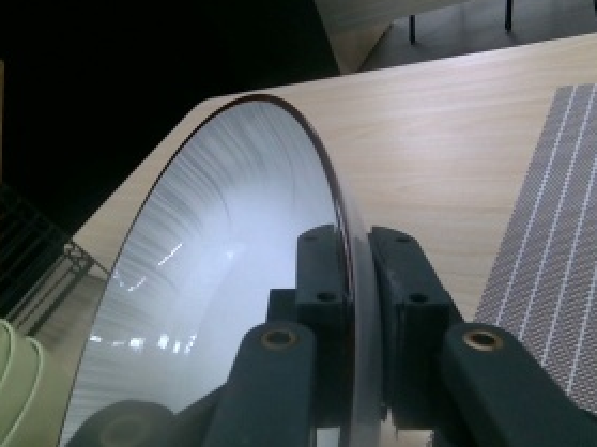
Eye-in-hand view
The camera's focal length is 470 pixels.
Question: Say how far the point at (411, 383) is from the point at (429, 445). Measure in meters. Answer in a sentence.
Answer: From the point at (411, 383) to the point at (429, 445) it is 0.157 m.

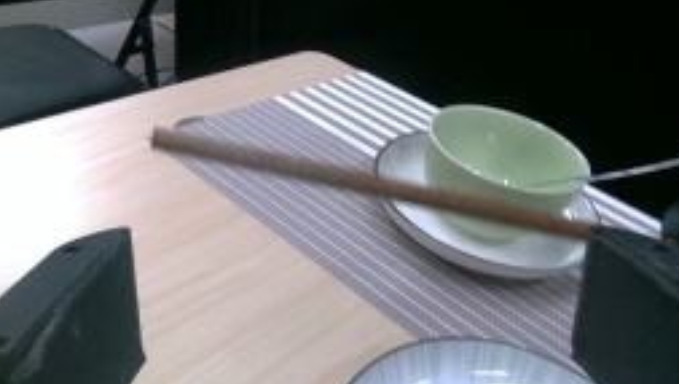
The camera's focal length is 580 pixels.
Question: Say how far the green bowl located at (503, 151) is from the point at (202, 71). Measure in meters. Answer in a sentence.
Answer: From the green bowl located at (503, 151) to the point at (202, 71) it is 1.333 m.

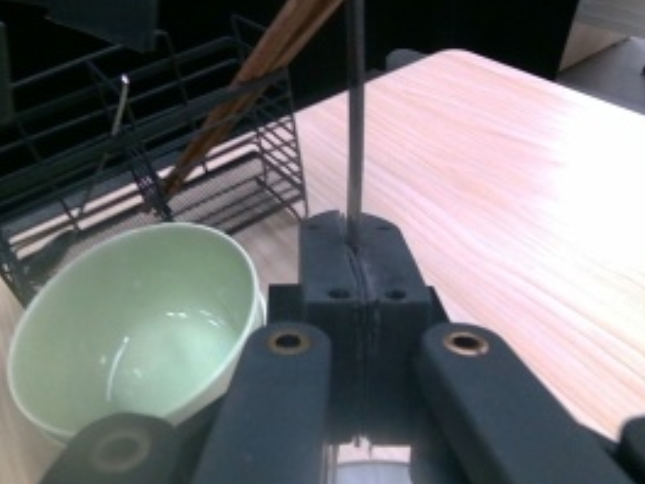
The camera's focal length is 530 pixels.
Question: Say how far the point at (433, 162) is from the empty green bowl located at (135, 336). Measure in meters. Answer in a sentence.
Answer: From the point at (433, 162) to the empty green bowl located at (135, 336) it is 0.283 m.

